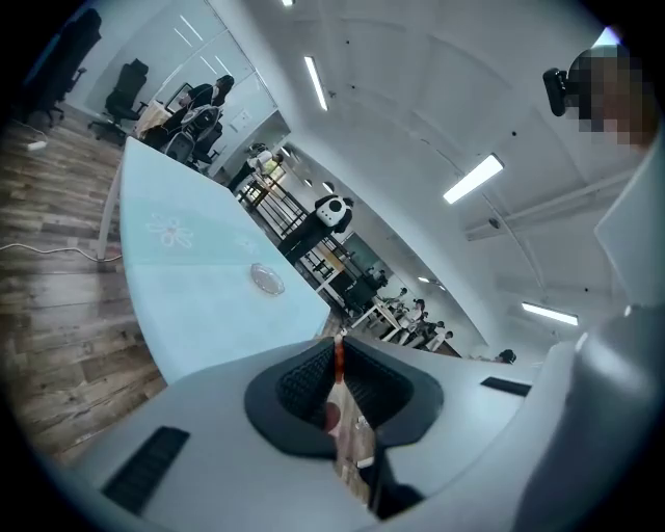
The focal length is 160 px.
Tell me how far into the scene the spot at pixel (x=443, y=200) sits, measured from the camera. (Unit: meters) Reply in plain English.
Relative to the camera, the spot at pixel (x=443, y=200) sits at a depth of 3.006 m.
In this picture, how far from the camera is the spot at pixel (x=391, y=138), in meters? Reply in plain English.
Seen from the camera, the spot at pixel (x=391, y=138) lies at a depth of 2.883 m.
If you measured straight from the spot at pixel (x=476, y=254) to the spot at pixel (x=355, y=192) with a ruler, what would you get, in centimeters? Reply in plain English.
The estimated distance from the spot at pixel (x=355, y=192) to the spot at pixel (x=476, y=254) is 324.7 cm.
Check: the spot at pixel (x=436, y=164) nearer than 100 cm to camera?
Nope
